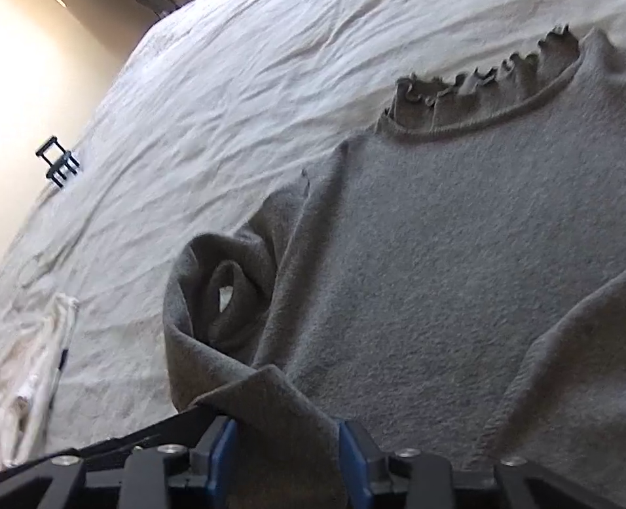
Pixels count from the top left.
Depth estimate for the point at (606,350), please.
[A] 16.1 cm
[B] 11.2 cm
A

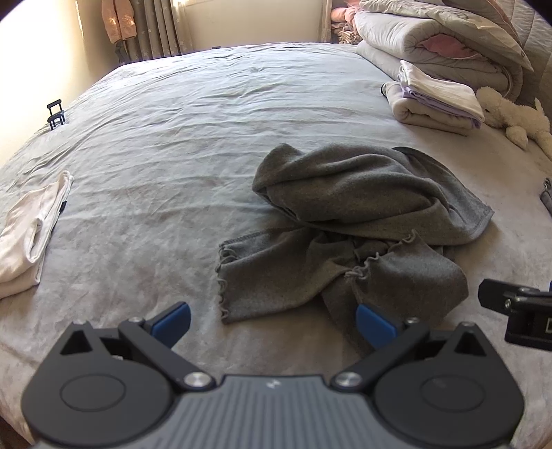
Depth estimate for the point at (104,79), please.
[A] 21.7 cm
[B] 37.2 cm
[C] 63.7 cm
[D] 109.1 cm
D

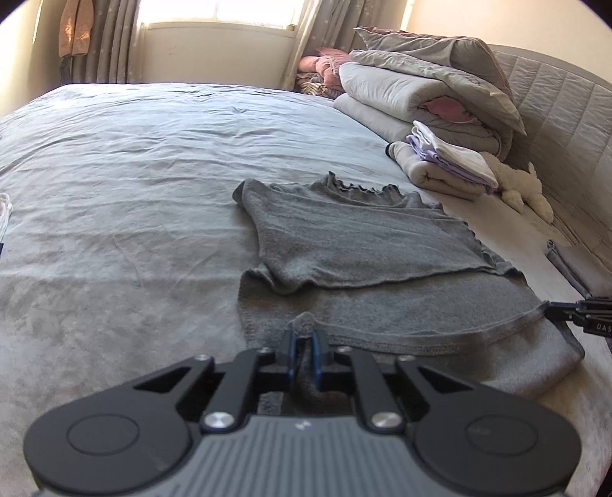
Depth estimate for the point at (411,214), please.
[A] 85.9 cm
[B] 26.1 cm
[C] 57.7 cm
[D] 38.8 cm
D

